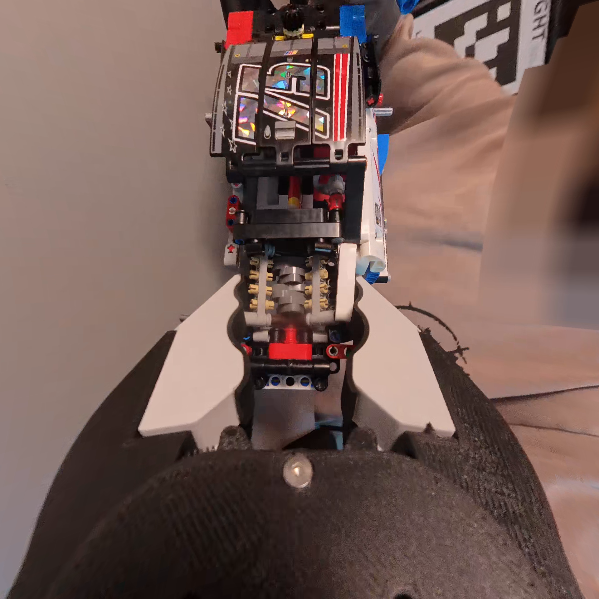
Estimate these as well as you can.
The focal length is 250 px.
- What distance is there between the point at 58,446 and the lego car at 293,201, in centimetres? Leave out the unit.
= 13.8
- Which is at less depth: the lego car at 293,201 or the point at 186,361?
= point at 186,361
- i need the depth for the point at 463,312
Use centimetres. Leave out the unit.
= 26.5
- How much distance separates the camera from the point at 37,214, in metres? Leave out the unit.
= 0.095
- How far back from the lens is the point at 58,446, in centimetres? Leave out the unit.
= 9.4
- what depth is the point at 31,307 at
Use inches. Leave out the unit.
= 3.6
